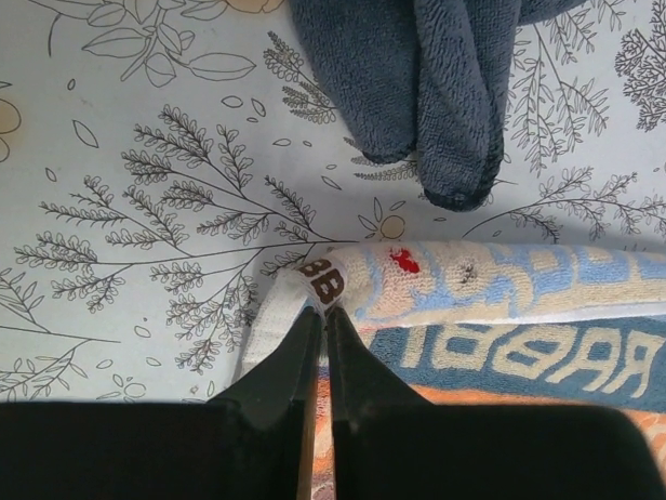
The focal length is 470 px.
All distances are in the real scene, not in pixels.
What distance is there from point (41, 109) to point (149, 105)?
3.1cm

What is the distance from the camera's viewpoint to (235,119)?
0.156m

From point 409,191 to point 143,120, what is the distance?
100mm

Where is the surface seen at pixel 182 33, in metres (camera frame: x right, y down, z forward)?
(-0.046, -0.066, 0.141)

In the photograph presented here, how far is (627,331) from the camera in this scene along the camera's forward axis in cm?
27.1

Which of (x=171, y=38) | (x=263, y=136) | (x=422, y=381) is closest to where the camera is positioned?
(x=171, y=38)

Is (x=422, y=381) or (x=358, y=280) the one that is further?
(x=422, y=381)

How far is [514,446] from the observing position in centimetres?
3.2

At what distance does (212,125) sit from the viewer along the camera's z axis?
155 millimetres

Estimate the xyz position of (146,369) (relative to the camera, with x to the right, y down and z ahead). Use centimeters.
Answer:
(-7.6, 4.9, 18.9)

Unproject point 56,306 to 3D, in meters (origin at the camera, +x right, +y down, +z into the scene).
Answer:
(-0.100, 0.021, 0.167)

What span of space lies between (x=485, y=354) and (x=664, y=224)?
111 mm

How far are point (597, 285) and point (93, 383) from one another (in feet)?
0.750

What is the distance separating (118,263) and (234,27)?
0.090 metres

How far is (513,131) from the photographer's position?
0.186 metres

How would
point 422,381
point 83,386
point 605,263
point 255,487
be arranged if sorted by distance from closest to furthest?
point 255,487 → point 83,386 → point 605,263 → point 422,381

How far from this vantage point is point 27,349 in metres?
0.171

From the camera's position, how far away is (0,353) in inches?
6.66

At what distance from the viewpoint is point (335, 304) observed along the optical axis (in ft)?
0.478

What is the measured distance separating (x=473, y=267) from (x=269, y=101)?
0.330ft

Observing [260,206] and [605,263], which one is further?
[605,263]

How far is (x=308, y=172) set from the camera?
0.171 metres
